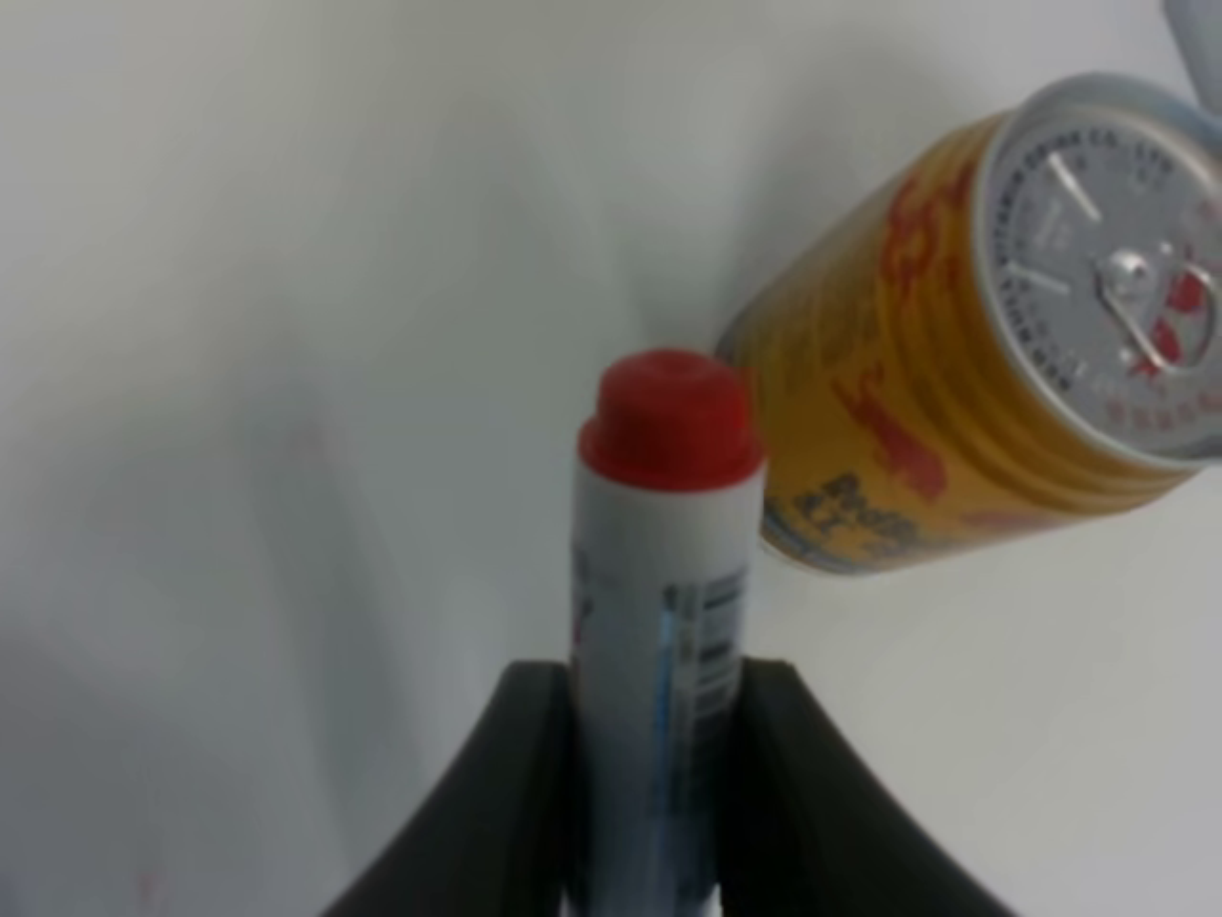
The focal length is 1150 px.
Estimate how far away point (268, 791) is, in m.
0.184
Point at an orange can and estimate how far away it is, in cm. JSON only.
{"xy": [986, 363], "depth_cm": 15.8}
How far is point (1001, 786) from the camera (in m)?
0.234
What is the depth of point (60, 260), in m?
0.194
